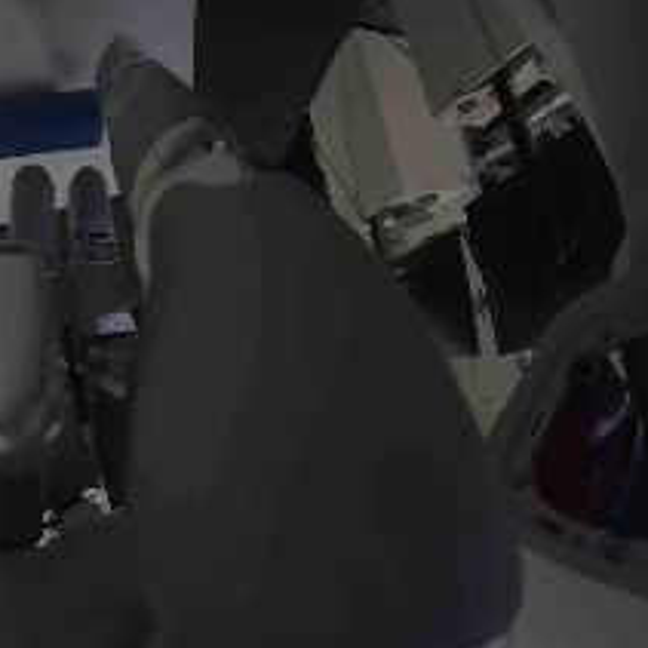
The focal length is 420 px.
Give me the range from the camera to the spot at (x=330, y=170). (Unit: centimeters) It's roughly 169.7 cm from the lens.
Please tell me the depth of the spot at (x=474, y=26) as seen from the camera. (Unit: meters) The camera is 0.860 m from the spot at (x=474, y=26).
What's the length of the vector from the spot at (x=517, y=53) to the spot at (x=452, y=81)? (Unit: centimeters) About 17.4 cm apart.
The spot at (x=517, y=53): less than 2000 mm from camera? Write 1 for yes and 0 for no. 1
